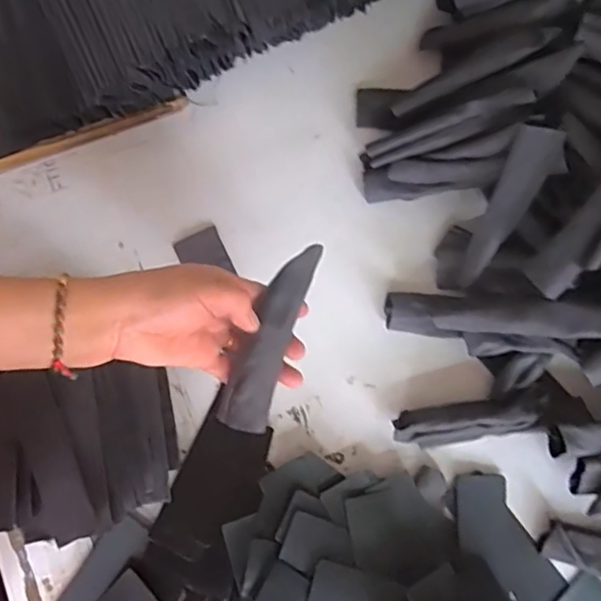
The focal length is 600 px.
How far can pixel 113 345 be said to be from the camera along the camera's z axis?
402 mm

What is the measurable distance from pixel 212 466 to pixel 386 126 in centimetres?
36.4

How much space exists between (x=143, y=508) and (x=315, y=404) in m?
0.182

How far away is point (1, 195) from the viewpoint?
0.581 metres

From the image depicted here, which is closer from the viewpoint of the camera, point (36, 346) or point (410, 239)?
point (36, 346)

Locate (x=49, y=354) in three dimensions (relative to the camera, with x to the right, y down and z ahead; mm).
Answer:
(-164, 35, 383)

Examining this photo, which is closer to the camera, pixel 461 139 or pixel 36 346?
pixel 36 346

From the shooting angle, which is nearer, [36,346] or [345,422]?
[36,346]

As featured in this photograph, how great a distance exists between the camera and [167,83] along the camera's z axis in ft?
1.818

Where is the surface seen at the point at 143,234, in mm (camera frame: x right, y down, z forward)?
(-156, -65, 580)

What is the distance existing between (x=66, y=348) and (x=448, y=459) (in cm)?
35.8

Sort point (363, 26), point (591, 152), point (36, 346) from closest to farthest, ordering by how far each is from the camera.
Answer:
1. point (36, 346)
2. point (591, 152)
3. point (363, 26)

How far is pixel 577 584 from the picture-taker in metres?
0.557

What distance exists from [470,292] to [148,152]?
13.51 inches

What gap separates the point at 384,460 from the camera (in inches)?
22.11

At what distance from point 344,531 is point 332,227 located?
276 mm

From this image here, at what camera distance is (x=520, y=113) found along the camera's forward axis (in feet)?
1.655

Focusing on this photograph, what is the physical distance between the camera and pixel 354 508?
0.535 m

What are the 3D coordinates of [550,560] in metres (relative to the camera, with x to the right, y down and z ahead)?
(0.219, 0.228, 0.552)

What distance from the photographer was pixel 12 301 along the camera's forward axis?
1.200 feet

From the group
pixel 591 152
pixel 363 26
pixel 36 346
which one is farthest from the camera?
pixel 363 26

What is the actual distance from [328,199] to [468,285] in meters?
0.155

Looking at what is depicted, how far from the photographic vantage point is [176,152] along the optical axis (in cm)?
59.2
